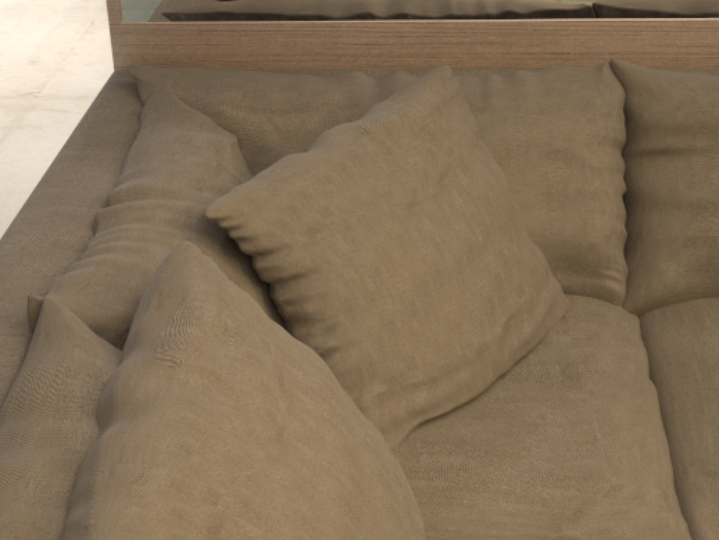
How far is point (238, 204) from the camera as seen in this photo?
141 cm

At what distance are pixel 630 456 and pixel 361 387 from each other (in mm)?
320

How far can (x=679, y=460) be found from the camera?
148 centimetres

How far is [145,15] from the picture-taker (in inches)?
77.1

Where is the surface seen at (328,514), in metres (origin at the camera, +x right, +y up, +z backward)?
(-0.03, -0.21, -1.09)

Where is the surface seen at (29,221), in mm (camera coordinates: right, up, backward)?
(-408, 60, -1494)

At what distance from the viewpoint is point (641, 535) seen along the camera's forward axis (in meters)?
1.36

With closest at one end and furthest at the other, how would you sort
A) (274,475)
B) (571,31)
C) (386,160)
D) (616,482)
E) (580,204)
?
(274,475) → (616,482) → (386,160) → (580,204) → (571,31)

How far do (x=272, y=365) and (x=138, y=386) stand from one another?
146 millimetres

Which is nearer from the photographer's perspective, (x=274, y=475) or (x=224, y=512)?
(x=224, y=512)

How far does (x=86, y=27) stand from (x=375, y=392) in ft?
9.70

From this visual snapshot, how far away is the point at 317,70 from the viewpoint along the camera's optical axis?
193cm

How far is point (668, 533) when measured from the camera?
137 centimetres

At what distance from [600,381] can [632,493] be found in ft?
0.68

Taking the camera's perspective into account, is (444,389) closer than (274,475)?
No

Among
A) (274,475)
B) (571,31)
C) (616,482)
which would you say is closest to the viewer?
(274,475)

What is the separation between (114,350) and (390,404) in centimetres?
37

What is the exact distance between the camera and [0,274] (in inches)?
54.4

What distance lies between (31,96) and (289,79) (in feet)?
6.39

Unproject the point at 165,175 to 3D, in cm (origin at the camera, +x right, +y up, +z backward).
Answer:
(-24, 12, -153)

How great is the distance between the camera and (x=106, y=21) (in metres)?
4.12

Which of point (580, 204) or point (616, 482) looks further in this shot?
point (580, 204)

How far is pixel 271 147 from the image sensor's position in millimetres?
1717
